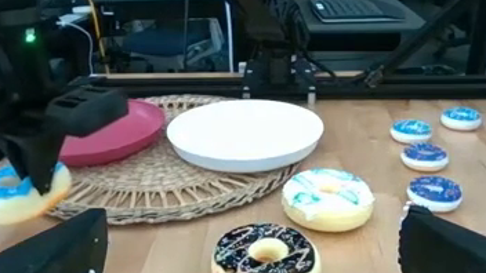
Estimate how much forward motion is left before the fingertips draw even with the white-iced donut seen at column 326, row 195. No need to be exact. 27 cm
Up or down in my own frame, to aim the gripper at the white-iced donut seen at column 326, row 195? Down
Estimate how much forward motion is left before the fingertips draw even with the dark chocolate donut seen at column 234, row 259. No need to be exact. 19 cm
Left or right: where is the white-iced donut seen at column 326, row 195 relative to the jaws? Right
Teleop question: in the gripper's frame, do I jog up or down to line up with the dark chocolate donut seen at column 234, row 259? Down
